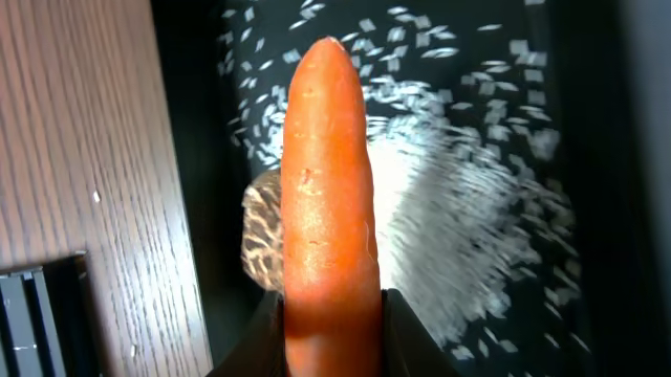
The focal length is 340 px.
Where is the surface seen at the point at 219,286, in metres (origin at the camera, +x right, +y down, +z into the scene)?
(-0.064, 0.053, 0.184)

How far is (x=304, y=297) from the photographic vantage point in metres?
0.080

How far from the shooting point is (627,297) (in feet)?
0.557

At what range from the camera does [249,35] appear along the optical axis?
0.183 meters

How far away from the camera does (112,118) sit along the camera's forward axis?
0.630 ft

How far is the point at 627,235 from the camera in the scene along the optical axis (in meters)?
0.169

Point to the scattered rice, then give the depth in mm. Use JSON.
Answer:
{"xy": [451, 219], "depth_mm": 176}

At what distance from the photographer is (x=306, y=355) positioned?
78mm

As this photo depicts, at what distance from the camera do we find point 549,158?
17.1 centimetres

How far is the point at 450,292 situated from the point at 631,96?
13.3 cm

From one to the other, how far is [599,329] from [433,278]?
8.7 centimetres

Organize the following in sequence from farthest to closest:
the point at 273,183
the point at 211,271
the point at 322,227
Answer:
1. the point at 211,271
2. the point at 273,183
3. the point at 322,227

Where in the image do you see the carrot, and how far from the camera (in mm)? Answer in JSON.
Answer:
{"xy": [327, 189], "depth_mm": 82}

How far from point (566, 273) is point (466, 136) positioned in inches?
3.42

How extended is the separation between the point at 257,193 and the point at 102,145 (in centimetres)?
10.6

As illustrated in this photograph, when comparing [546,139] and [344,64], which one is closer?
[344,64]

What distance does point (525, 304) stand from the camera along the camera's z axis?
0.174 meters

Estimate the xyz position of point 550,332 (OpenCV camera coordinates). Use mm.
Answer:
(110, 74, 174)
